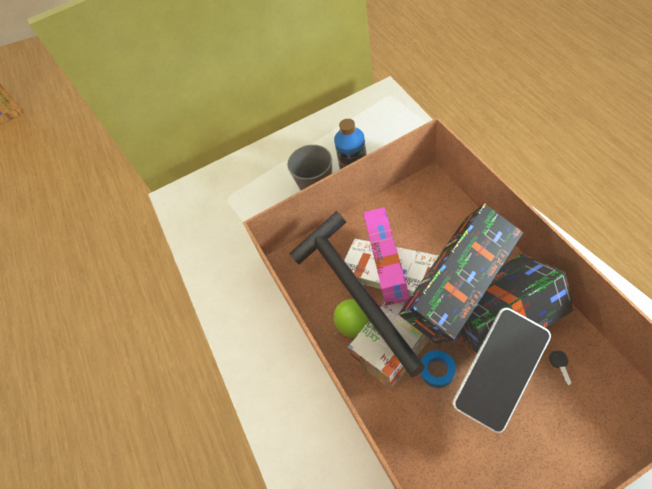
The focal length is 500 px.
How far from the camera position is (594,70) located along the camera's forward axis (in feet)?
7.495

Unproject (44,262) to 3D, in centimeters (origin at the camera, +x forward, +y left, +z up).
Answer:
(218.4, 123.6, -7.7)

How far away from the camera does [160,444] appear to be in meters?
1.690

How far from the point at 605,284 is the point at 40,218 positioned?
2.376 metres

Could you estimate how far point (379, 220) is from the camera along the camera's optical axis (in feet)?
2.783

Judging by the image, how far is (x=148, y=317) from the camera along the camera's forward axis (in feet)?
6.423

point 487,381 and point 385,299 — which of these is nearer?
point 487,381

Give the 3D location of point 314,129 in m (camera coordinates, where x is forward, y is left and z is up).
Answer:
(1.101, 0.026, 0.253)

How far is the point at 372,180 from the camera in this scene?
3.079ft

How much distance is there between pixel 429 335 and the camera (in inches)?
28.04

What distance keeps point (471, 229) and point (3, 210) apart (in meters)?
2.434

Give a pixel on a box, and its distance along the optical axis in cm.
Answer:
(460,275), 68.2 cm

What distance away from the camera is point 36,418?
1.808 meters

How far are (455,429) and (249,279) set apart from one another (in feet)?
1.433

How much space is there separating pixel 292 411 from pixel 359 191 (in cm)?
41.2

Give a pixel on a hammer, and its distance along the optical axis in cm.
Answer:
(357, 290), 76.7 cm

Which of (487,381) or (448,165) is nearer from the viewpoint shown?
(487,381)

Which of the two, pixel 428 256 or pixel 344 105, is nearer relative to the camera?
pixel 428 256

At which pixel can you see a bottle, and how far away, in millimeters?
(349,143), 938 millimeters

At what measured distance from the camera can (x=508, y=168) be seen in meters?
2.071
